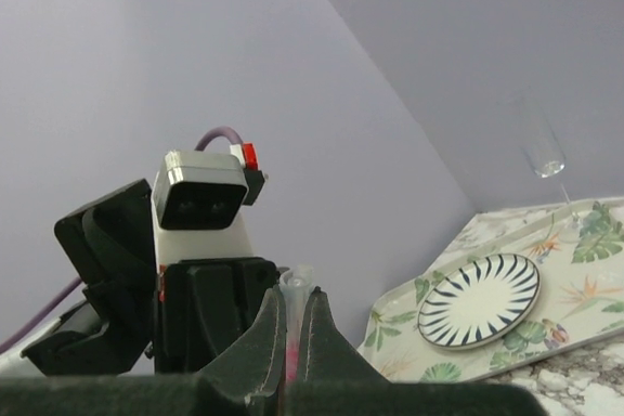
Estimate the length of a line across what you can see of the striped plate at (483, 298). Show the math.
True size ≈ 19.8 cm
Opposite edges: (424, 336), (536, 268)
Size in the image = √((536 - 424)² + (336 - 268)²) = 131 px
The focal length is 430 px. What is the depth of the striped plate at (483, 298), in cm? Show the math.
Depth = focal length · true size / size in the image = 430 · 19.8 / 131 = 65.0 cm
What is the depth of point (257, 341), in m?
0.10
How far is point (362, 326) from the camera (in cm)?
86.6
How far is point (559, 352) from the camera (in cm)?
51.2
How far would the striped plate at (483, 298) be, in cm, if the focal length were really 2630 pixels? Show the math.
Depth = focal length · true size / size in the image = 2630 · 19.8 / 131 = 397.5 cm
